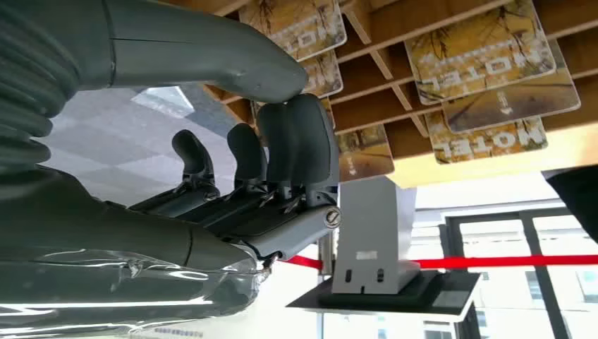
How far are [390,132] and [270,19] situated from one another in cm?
13.3

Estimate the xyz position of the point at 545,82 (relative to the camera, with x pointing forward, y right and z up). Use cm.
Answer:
(19.5, 15.4, 5.4)

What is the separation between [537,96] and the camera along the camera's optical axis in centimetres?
19.7

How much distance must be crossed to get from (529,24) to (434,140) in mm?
95

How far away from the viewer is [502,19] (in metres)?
0.19

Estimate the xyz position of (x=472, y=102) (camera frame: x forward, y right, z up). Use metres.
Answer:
(0.213, 0.117, 0.045)

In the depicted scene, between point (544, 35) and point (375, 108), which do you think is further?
point (375, 108)

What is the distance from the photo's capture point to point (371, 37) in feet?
0.65

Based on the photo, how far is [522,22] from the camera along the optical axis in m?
0.18

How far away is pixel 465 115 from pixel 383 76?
62 millimetres

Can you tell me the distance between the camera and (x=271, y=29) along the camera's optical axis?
203mm

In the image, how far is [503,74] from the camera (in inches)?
7.36

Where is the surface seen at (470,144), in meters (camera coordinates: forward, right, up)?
(0.234, 0.128, 0.018)

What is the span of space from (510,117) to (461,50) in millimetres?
55

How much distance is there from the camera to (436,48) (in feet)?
0.67

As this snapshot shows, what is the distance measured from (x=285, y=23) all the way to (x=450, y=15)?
3.85 inches

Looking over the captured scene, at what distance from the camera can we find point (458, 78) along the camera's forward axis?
0.20 m

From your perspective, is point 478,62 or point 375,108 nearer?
point 478,62

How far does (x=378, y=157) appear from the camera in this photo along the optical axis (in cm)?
26.0
